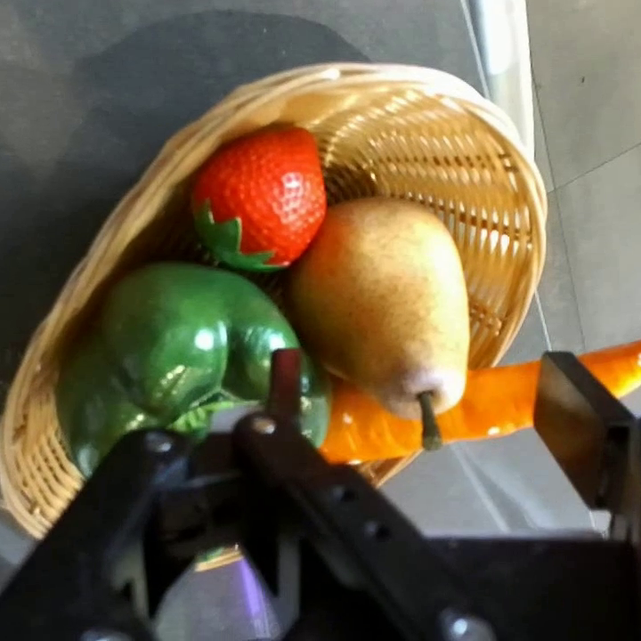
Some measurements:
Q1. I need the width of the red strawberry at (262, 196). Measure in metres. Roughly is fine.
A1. 0.04

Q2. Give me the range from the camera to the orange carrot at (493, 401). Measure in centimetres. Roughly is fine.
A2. 21

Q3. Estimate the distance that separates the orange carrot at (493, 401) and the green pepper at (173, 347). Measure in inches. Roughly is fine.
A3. 4

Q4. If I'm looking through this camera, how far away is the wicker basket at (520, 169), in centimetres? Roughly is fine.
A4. 20

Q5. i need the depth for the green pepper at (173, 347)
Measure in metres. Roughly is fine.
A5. 0.18

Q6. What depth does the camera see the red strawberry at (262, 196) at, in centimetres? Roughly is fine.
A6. 19

